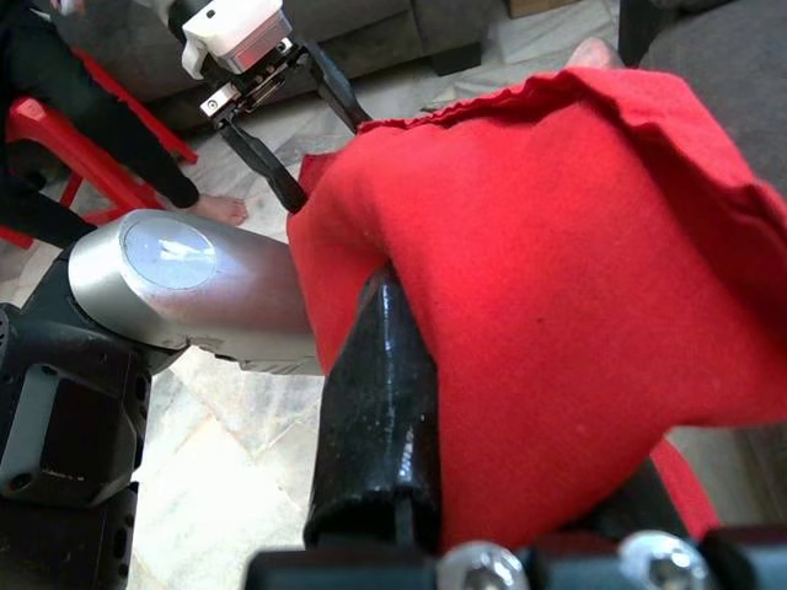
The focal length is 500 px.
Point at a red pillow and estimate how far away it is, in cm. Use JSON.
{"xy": [534, 187], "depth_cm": 6.2}
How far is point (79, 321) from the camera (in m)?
0.250
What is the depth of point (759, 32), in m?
0.553
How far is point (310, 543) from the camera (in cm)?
6.9
